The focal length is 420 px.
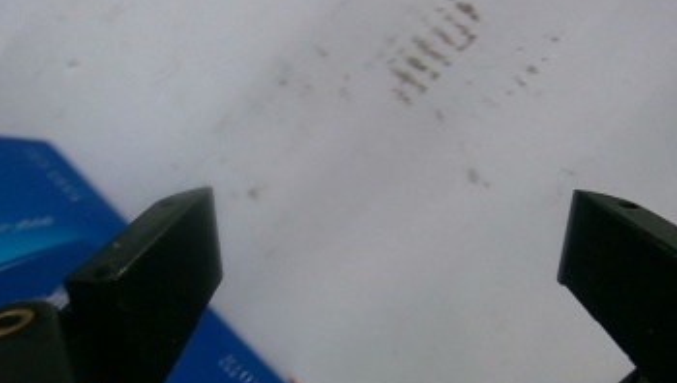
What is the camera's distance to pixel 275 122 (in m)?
0.28

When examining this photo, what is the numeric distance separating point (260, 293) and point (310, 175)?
8.7cm

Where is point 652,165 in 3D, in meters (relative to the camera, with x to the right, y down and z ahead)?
(0.196, -0.016, 0.255)

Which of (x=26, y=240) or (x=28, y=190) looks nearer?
(x=26, y=240)

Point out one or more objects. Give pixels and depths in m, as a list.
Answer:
- sheet (432, 51): 0.264 m

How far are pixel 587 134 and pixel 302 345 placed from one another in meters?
0.23

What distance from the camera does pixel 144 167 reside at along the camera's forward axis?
0.29 metres

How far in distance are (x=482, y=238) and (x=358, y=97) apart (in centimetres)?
12.1

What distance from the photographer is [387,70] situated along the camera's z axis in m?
0.27

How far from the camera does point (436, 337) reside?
275 millimetres

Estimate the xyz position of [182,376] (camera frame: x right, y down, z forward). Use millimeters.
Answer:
(-83, 99, 224)

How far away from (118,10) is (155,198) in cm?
12.9

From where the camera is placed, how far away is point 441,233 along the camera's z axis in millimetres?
270

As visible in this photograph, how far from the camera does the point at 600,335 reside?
10.45 inches

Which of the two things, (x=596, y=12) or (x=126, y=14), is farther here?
(x=126, y=14)

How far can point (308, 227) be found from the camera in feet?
0.92

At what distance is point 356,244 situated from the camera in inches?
10.87

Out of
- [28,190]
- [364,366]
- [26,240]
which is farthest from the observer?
[364,366]
